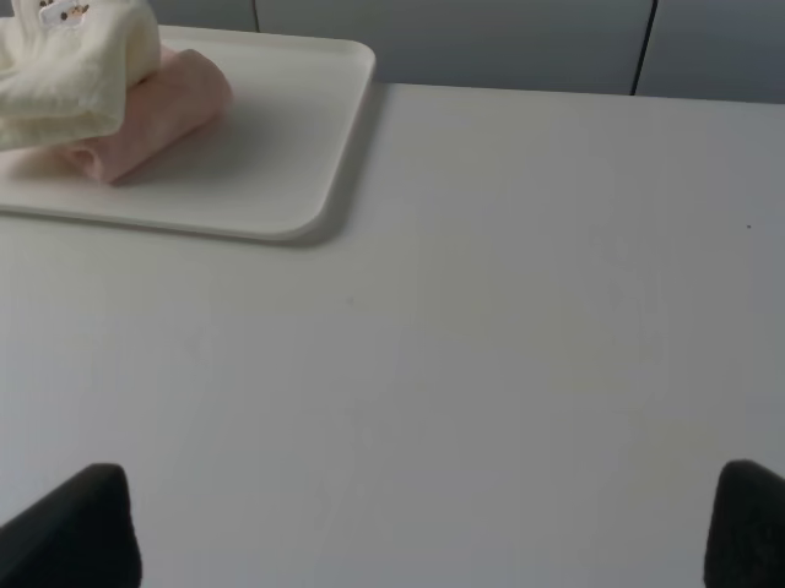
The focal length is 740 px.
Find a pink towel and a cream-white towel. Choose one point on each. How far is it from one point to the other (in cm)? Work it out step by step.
Pink towel: pixel (189, 91), depth ≈ 58.7 cm
Cream-white towel: pixel (71, 55), depth ≈ 52.4 cm
Difference in the image plane ≈ 6.6 cm
Depth difference = 58.7 - 52.4 = 6.3 cm
Straight-line distance = sqrt(difference in the image plane^2 + depth difference^2) = sqrt(6.6^2 + 6.3^2) = 9.1 cm
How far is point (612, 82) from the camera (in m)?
0.79
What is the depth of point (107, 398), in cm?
44.5
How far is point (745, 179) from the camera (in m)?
0.57
